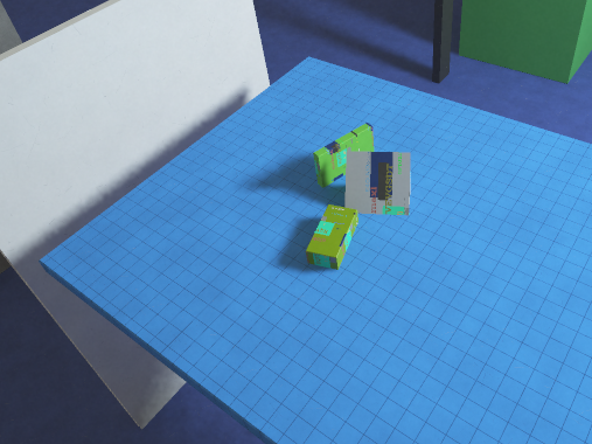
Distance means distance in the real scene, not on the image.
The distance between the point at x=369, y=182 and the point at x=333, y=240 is 0.11 m.
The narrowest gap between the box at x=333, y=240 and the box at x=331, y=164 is 0.06 m.
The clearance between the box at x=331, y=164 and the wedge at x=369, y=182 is 0.02 m.
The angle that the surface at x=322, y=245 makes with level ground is 0°.
